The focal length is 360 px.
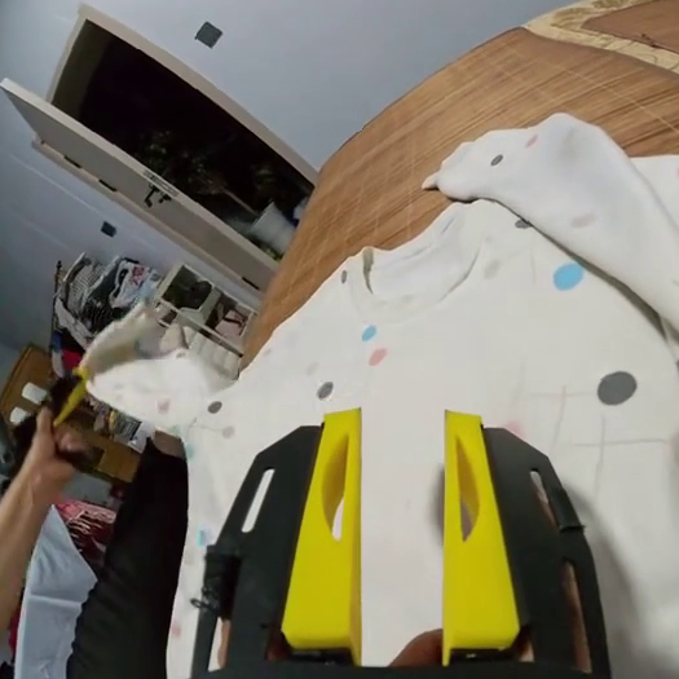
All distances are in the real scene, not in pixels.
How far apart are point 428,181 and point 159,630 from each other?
817mm

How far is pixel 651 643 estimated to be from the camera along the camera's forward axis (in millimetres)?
79

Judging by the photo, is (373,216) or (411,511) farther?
(373,216)

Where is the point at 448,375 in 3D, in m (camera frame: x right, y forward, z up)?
(0.087, 0.286, -0.027)

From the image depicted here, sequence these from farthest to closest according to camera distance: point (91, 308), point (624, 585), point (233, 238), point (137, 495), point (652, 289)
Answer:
point (91, 308), point (233, 238), point (137, 495), point (652, 289), point (624, 585)

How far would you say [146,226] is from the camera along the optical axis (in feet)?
8.831

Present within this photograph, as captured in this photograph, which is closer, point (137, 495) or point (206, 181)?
point (137, 495)

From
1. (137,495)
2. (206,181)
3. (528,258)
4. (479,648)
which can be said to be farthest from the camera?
(206,181)

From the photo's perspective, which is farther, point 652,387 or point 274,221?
point 274,221

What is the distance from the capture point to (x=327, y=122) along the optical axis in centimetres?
190.2

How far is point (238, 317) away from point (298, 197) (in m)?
1.575

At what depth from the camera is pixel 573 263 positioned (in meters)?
0.248

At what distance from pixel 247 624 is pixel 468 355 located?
261 millimetres

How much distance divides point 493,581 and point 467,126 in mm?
757

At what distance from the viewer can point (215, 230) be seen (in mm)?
1955

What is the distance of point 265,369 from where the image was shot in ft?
1.932

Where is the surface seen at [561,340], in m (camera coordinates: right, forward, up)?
(0.149, 0.218, 0.006)

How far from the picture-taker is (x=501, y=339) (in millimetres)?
262

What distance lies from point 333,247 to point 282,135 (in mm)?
1677

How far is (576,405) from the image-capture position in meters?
0.184

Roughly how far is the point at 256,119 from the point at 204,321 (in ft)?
4.970

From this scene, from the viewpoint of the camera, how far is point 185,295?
281.3 centimetres

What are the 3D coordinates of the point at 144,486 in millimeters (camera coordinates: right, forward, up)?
(-417, 664, -275)
